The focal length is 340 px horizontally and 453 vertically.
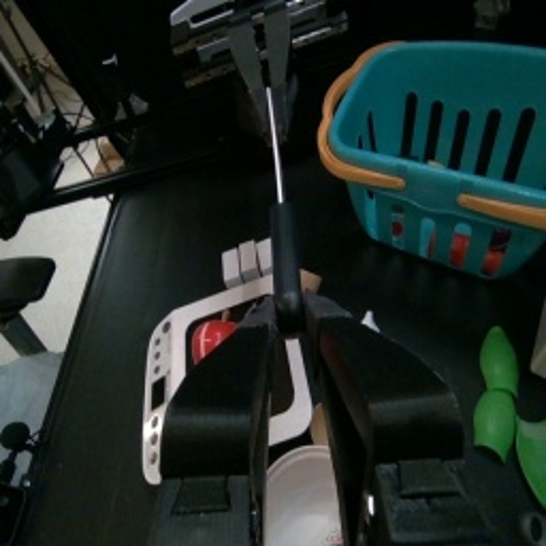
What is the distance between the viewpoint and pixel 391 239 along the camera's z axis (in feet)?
1.256

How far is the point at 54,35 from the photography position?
581 millimetres

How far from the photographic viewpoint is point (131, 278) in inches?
18.31

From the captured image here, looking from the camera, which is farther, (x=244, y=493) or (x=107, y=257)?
(x=107, y=257)

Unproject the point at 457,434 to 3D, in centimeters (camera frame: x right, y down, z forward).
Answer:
(3.9, 2.6, 7.0)

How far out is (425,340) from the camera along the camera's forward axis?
0.330m

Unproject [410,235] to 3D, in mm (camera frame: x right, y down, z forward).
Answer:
(146, -29, 360)

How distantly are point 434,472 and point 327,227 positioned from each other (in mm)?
373

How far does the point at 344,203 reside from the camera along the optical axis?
448mm

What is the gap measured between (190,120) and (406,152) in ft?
1.328

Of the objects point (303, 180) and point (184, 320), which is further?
point (303, 180)

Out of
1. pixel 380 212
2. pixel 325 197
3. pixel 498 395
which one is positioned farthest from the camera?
pixel 325 197

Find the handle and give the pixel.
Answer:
(286,248)

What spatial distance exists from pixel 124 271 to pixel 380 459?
0.468 m

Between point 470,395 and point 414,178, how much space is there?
0.503 feet

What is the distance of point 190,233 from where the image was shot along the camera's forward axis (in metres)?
0.489

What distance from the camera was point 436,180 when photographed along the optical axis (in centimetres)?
28.7

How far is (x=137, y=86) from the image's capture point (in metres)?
0.631
